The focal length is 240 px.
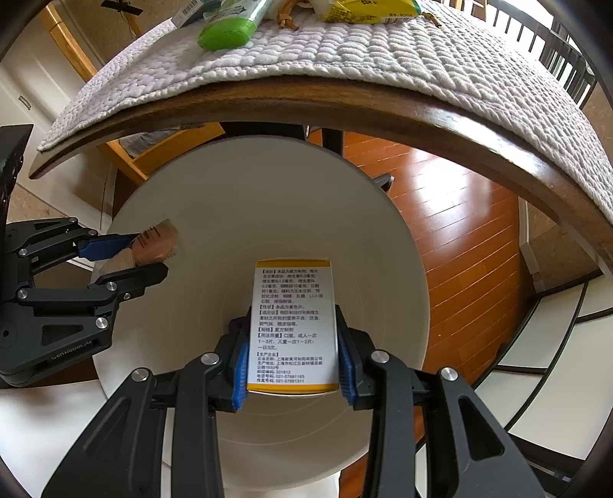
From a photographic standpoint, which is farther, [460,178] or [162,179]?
[460,178]

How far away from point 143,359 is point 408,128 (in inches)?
10.92

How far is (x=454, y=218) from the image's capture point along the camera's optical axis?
2.978ft

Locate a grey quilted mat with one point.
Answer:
(383, 50)

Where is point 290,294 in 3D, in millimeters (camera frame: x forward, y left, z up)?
(102, 2, -16)

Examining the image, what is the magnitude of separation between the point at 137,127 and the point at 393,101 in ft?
0.444

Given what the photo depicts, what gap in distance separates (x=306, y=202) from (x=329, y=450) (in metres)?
0.178

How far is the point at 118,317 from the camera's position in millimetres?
183

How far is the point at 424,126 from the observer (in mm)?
65

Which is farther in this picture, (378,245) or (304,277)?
(378,245)

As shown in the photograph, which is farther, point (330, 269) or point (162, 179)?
point (162, 179)

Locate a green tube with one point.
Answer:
(225, 30)

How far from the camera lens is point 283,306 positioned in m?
0.098

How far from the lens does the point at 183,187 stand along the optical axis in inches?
7.34

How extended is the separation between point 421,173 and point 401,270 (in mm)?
1099

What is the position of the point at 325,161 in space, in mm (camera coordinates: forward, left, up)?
(158, -21, 69)

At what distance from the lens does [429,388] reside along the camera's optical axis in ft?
0.206

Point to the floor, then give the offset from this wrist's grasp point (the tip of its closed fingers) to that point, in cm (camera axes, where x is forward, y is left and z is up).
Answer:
[460, 229], offset (76.1, -75.6, 17.0)

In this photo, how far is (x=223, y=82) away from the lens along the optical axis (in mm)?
83

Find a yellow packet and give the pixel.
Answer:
(367, 9)

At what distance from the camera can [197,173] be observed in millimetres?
184
